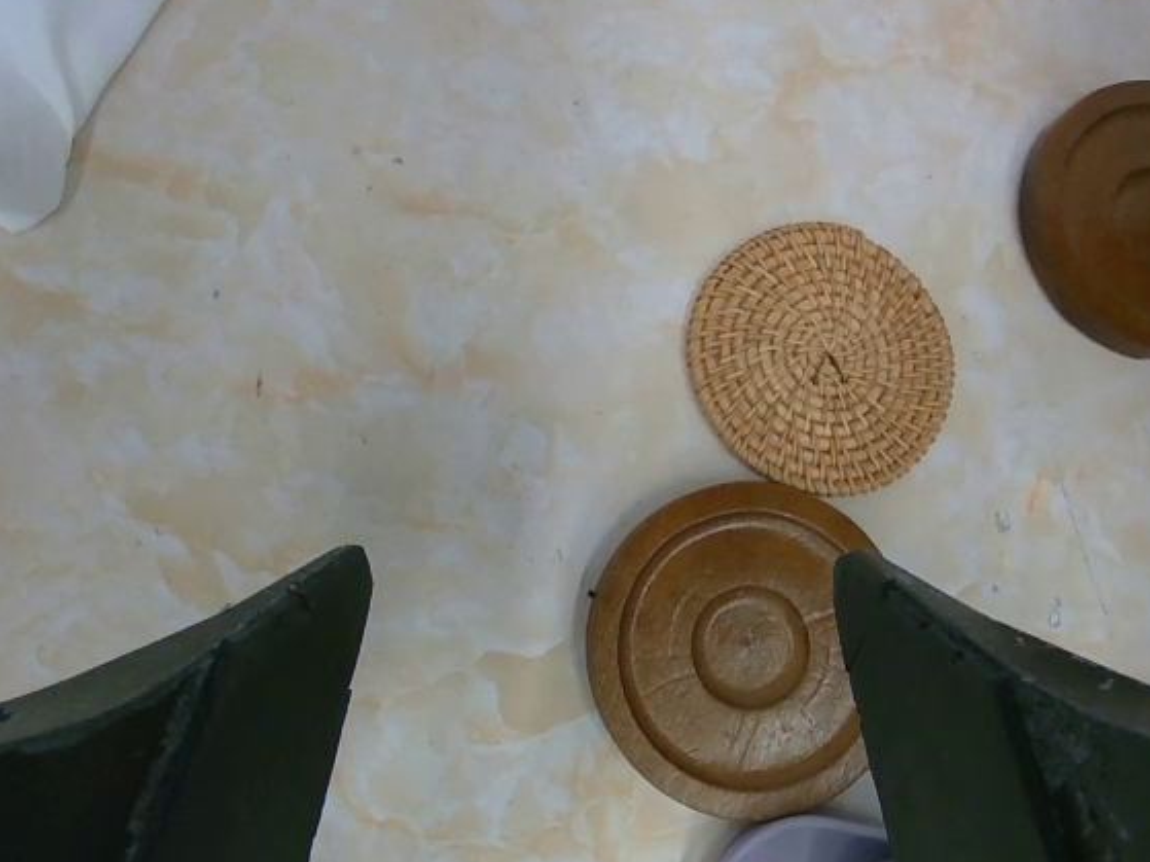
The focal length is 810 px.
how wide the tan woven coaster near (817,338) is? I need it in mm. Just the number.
100

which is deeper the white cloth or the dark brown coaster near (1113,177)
dark brown coaster

